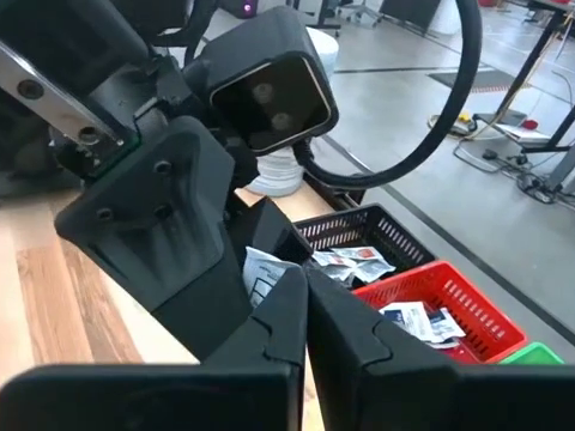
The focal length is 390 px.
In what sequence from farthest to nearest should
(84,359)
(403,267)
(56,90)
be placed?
(403,267) > (84,359) > (56,90)

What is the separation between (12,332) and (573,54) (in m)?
5.321

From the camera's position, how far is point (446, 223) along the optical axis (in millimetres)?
2234

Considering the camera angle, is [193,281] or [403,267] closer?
[193,281]

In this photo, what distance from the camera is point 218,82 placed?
0.161 m

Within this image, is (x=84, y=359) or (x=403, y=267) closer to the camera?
(x=84, y=359)

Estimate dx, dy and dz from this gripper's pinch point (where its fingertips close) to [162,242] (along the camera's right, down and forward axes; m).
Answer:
(-0.048, -0.010, 0.020)

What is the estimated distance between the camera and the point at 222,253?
0.119 meters

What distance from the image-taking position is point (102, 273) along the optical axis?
40.6cm

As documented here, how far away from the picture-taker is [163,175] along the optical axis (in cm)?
12.7

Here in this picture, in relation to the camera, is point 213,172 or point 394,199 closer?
point 213,172

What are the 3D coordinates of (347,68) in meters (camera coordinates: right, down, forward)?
(0.607, -1.478, 3.963)

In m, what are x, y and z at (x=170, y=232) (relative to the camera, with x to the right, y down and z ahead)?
(-0.039, 0.006, 0.130)

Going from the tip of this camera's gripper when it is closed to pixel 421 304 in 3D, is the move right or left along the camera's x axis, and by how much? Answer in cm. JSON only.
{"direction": "right", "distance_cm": 14.0}

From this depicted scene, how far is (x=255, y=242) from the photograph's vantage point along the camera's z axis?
157 mm

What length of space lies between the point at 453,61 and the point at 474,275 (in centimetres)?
396.6

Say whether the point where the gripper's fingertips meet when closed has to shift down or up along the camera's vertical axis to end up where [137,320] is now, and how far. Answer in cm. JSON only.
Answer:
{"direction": "down", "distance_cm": 8.3}

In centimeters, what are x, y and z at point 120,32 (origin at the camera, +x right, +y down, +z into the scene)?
(-4.6, -5.1, 10.6)

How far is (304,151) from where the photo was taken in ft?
0.652

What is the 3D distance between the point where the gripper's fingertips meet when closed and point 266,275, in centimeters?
3.1

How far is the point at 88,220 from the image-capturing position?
126 mm

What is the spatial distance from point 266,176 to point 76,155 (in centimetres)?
42.7

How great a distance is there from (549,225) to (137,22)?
9.267 feet

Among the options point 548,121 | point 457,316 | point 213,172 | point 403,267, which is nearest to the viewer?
point 213,172

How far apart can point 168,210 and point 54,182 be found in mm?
428

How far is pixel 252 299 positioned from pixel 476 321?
14.77 inches

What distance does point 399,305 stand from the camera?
428mm
